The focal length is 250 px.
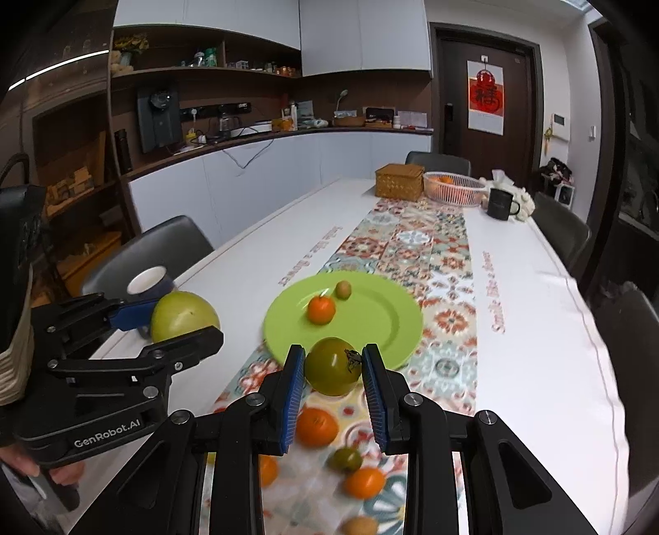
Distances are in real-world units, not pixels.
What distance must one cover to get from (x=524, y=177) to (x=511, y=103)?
70.8 centimetres

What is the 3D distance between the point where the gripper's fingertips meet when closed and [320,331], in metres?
0.23

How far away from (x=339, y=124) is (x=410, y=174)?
1.41 m

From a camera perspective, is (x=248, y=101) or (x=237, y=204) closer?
(x=237, y=204)

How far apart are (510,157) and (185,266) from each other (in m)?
2.51

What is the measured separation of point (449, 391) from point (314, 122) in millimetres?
2192

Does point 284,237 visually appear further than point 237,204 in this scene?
No

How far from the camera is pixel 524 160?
1.61 meters

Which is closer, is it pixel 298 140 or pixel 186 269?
pixel 186 269

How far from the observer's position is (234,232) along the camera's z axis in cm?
129.2

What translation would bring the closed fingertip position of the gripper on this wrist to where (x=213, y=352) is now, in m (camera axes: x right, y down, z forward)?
(-0.074, 0.005, 0.010)

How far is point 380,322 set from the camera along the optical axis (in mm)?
359

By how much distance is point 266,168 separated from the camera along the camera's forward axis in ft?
4.53

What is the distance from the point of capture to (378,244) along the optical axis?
1.870ft

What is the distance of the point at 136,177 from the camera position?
694 millimetres

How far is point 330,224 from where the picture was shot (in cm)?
68.1

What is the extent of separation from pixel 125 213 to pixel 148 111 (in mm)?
619

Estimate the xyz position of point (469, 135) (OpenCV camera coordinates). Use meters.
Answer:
(1.206, -1.317, 1.735)

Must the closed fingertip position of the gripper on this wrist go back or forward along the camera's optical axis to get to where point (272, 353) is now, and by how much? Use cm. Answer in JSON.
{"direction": "forward", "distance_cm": 17.2}

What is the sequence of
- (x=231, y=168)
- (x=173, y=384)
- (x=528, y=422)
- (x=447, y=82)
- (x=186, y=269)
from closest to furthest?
(x=528, y=422) → (x=173, y=384) → (x=186, y=269) → (x=231, y=168) → (x=447, y=82)

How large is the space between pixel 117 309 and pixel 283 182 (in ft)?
5.29

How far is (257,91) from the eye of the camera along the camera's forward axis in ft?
5.18

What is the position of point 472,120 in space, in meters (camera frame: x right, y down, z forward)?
(1.219, -1.433, 1.642)

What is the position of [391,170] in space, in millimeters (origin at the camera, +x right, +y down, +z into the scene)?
(217, -423, 868)

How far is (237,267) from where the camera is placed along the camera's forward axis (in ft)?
1.71

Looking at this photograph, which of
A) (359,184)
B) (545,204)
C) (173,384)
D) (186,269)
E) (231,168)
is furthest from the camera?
(231,168)

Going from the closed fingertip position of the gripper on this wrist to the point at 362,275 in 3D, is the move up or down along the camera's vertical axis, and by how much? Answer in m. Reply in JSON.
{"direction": "up", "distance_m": 0.051}
